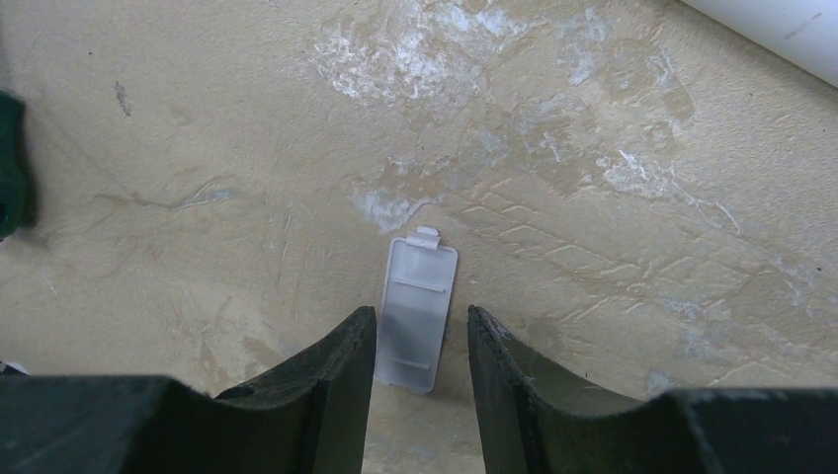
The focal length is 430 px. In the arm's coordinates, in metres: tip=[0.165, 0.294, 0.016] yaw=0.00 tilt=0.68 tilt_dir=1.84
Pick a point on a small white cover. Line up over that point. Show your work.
Small white cover: at (423, 261)
Spot straight below the gripper: (425, 313)
Error right in the picture ≈ -0.001 m
Error up in the picture ≈ 0.019 m
Picture right, in the arm's axes = (cos(yaw), sin(yaw)) = (cos(0.00), sin(0.00)) = (1.000, 0.000)
Picture up, in the arm's axes = (-sin(yaw), cos(yaw)) = (0.000, 1.000)
Move = error right × picture right + error up × picture up = -0.001 × (1.000, 0.000) + 0.019 × (0.000, 1.000) = (-0.001, 0.019) m
New position = tip + move = (0.165, 0.294) + (-0.001, 0.019) = (0.164, 0.313) m
Length of the move = √((-0.001)² + 0.019²) = 0.019 m
Lined up already (within 0.02 m)? 0.019 < 0.02, so yes
